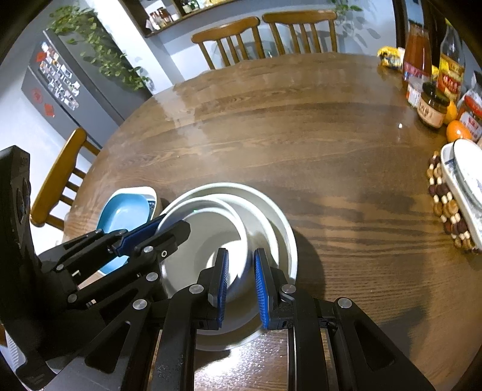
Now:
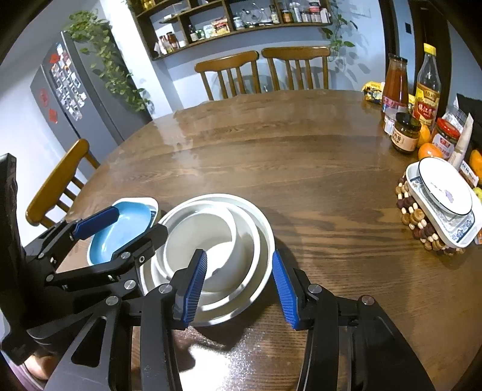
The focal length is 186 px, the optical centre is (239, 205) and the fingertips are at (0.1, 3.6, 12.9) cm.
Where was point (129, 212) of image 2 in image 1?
[126, 204]
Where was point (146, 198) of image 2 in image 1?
[144, 188]
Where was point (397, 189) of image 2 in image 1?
[429, 172]
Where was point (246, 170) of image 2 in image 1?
[257, 145]
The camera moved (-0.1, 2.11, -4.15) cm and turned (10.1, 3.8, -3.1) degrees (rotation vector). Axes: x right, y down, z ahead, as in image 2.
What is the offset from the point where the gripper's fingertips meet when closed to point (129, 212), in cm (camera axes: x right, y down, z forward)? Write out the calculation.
In image 1: (126, 204)
Lens distortion: too large to triangulate
Depth ≈ 29.2 cm
Right of the camera ≈ -19.8 cm
Down from the camera ≈ 1.1 cm
From the fingertips = (right, down, depth) - fingertips = (-19.8, 1.1, 29.2) - (0.1, 3.6, 12.9) = (-19.9, -2.5, 16.3) cm
Between the fingers? no
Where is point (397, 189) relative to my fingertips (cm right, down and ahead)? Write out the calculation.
In image 1: (429, 172)
Lens distortion: too large to triangulate
Depth ≈ 20.3 cm
Right of the camera ≈ 23.8 cm
Down from the camera ≈ -2.4 cm
From the fingertips = (right, down, depth) - fingertips = (23.8, -2.4, 20.3) - (0.1, 3.6, 12.9) = (23.7, -6.0, 7.4) cm
Between the fingers? no
